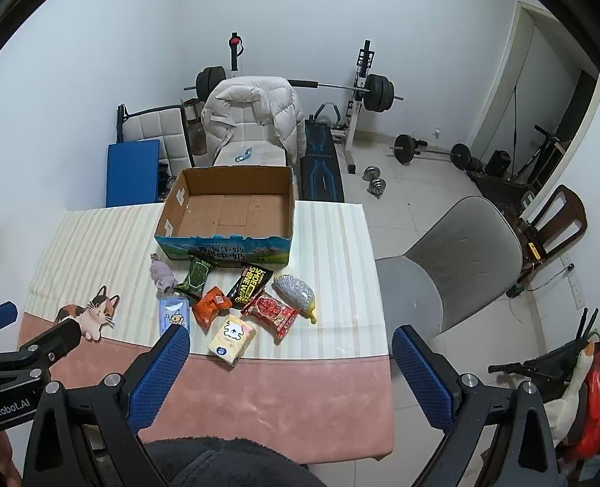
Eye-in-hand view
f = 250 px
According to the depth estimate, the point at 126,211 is 25.8 in from the camera.
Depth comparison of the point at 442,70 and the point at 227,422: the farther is the point at 442,70.
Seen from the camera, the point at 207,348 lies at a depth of 18.1 in.
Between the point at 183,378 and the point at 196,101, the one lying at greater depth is the point at 196,101.
